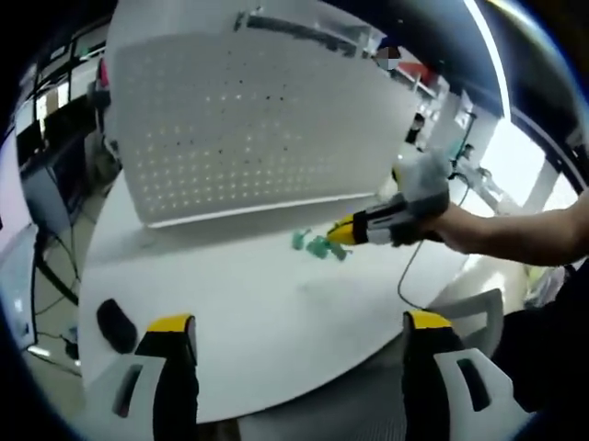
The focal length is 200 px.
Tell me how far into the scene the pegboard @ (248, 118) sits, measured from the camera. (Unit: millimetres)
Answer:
301 millimetres
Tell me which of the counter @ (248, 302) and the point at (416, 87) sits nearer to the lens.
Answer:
the counter @ (248, 302)
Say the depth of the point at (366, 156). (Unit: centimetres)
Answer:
49.7 centimetres
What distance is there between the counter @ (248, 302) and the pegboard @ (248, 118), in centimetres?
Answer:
31.3 centimetres
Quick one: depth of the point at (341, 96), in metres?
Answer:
0.339 metres
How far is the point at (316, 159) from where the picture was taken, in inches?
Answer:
17.1 inches
